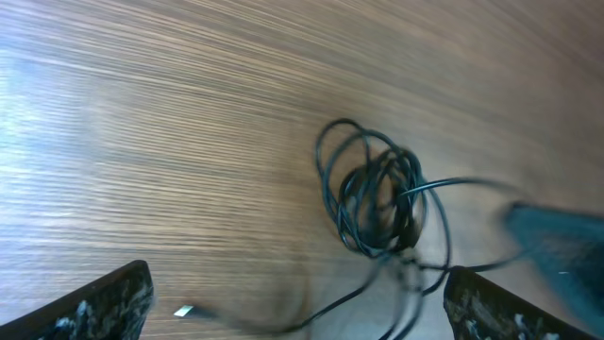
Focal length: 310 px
Comparing how far pixel (246, 236) and pixel (377, 257) are from the camera, the farther is pixel (377, 257).
The camera is separated from pixel (178, 110) by 20.4 centimetres.
The distance from the camera to pixel (589, 195) comes out to 40.1 centimetres.
From the camera's viewpoint, the farther of pixel (24, 28) and pixel (473, 214) is pixel (473, 214).
Pixel (354, 216) sits 25.6 centimetres from the camera.
